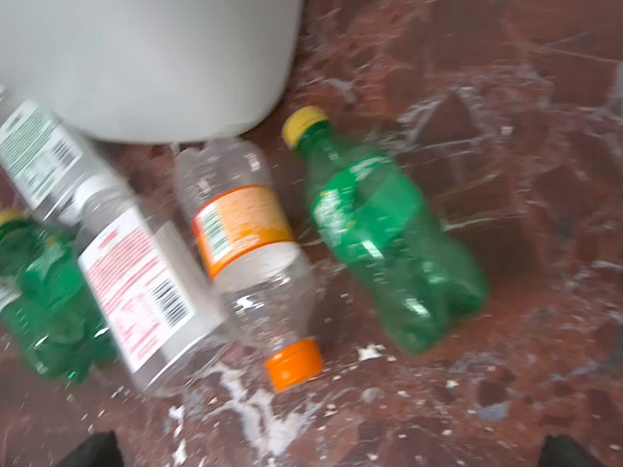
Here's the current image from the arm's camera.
Horizontally speaking, is the orange-capped bottle at (245,249) between the green bottle at (388,243) and the left edge of the image? Yes
Which edge should a side-to-side scan start from, right or left, if the orange-capped bottle at (245,249) is meant to come after the green bottle at (388,243)? Right
